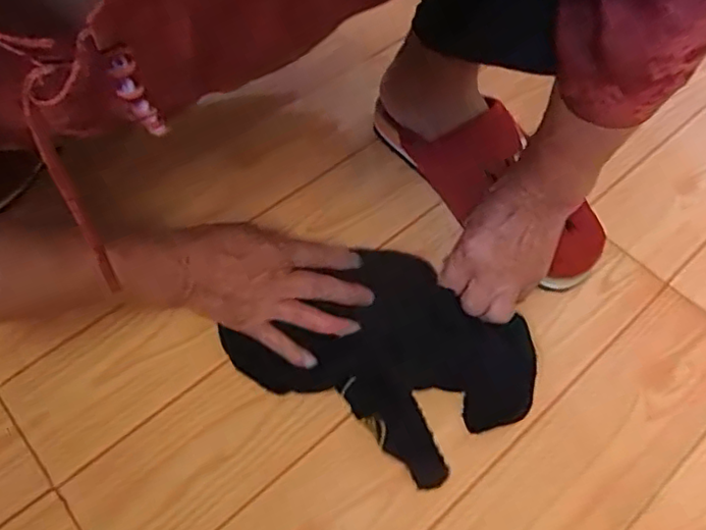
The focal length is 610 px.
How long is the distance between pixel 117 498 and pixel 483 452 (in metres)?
0.276

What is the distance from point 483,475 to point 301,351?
6.71 inches

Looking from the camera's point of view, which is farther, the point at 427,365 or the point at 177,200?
the point at 177,200

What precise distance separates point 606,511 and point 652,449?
6.4cm

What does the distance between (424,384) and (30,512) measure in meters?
0.305

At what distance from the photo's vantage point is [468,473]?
0.464 metres

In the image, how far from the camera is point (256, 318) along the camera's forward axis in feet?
1.592

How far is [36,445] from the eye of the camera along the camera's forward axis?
468 mm

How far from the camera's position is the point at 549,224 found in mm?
472

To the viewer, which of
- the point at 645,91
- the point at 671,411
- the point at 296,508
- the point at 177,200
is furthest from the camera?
the point at 177,200

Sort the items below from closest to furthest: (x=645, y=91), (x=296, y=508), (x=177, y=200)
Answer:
(x=645, y=91) → (x=296, y=508) → (x=177, y=200)

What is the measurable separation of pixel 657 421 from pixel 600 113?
10.17 inches

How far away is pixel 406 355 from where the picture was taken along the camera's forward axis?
50.4 cm

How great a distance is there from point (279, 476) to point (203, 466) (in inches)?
2.33

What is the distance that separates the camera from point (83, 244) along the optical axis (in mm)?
417

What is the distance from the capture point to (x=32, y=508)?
0.442 meters

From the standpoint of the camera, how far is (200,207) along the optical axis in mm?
571

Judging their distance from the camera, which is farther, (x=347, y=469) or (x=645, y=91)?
(x=347, y=469)

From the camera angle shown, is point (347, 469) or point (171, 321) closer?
point (347, 469)

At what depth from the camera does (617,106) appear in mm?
378

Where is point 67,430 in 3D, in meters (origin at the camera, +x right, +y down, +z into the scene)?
(-0.222, 0.129, 0.477)

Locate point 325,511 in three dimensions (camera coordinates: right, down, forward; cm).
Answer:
(-2.0, 17.8, 44.4)

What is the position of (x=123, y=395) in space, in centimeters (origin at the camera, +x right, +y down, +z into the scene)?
(-18.4, 10.5, 49.2)
